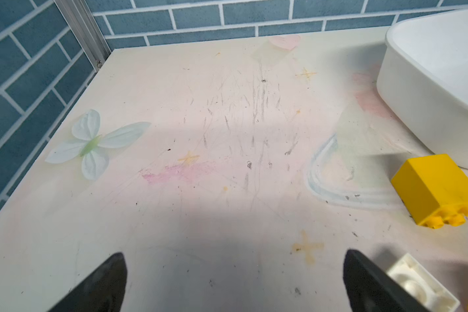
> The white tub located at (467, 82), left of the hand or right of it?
right
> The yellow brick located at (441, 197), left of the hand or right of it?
right
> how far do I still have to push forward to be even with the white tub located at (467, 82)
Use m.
0.199
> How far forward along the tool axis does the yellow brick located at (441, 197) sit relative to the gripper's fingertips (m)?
0.057
